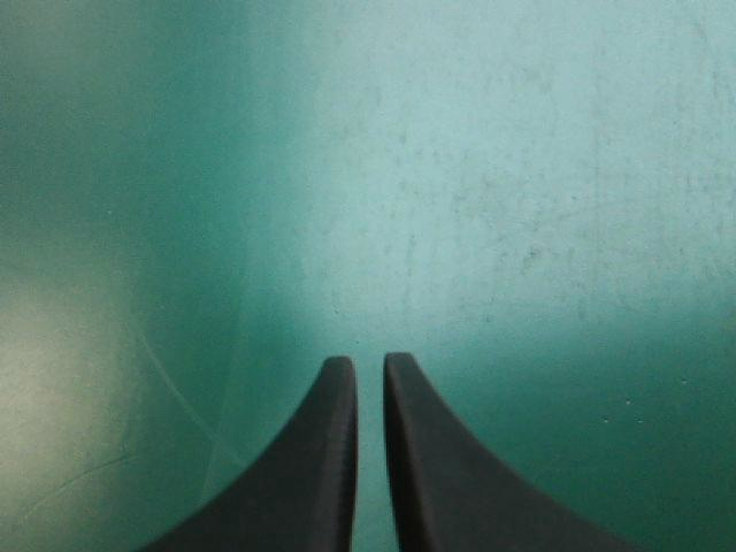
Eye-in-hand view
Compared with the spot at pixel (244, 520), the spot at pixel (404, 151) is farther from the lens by 19.0 cm.
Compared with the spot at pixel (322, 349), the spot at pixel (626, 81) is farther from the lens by 3.8 cm.
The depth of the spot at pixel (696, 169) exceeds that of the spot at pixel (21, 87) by 5.0 cm.
